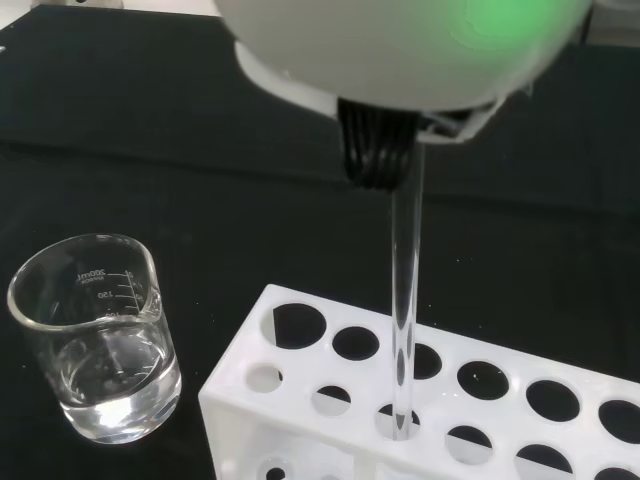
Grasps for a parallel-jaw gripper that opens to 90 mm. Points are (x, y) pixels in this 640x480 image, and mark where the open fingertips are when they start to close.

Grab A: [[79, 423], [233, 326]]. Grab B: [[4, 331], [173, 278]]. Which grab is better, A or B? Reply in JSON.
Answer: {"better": "B", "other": "slips"}

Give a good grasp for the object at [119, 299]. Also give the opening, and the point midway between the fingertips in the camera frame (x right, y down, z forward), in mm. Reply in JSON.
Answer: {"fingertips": [[3, 353], [181, 287]], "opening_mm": 89, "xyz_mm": [-115, 40, 313]}

